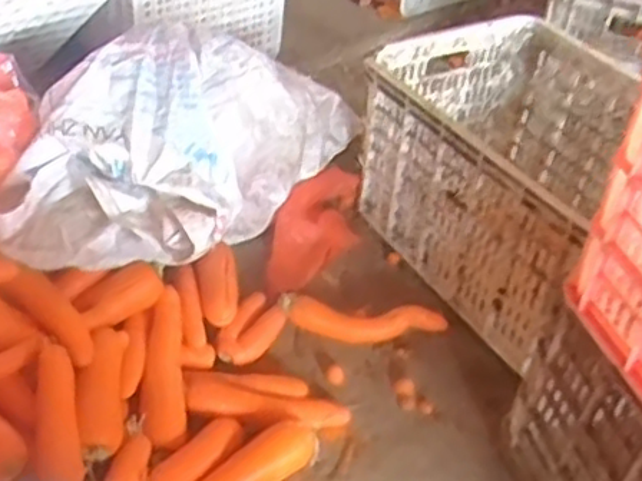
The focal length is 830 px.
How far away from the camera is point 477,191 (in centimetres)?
119.4

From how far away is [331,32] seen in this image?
202.3 cm

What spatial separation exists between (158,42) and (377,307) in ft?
1.81

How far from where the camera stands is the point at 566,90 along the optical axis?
1.53 metres

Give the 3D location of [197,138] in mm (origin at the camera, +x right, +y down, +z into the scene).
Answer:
(-168, -139, 1123)

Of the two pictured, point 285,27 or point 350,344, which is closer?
point 350,344

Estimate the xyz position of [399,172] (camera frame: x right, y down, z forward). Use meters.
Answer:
(0.125, -0.109, 1.341)

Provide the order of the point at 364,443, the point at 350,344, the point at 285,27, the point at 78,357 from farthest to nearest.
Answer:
the point at 285,27 > the point at 350,344 > the point at 364,443 > the point at 78,357

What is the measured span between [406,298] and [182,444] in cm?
50.2

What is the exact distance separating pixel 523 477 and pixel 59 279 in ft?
2.20

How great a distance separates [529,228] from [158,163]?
1.669 ft

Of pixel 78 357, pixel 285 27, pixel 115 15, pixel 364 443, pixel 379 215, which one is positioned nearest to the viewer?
pixel 78 357

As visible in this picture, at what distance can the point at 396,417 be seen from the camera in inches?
45.26

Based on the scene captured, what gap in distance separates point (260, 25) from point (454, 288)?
2.799 ft

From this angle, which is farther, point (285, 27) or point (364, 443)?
point (285, 27)

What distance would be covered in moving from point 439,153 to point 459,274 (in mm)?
201

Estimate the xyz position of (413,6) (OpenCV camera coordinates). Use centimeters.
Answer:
(26.1, -66.3, 236.7)

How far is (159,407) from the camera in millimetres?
1054

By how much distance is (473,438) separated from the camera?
1137 mm

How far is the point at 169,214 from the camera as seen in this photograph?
3.543 ft

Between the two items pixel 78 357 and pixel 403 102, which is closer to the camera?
pixel 78 357

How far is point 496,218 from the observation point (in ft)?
3.89

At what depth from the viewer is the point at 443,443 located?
1126 millimetres
